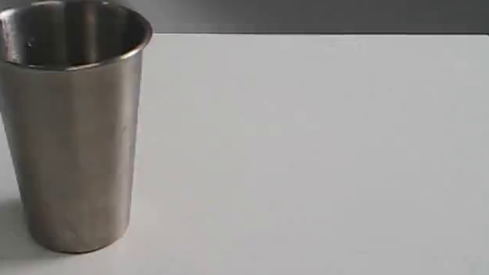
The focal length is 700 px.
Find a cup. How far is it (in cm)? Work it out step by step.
Pixel: (60, 45)
Edges: (38, 242), (67, 1)
Span in the image = sqrt((67 - 38)^2 + (242 - 1)^2) = 243 px
Actual span: about 13.8 cm
Distance from the camera = focal length * actual span / span in the image = 700 * 13.8 / 243 = 39.8 cm
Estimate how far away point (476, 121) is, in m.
0.563
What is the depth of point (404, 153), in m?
0.517
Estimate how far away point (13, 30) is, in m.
0.379
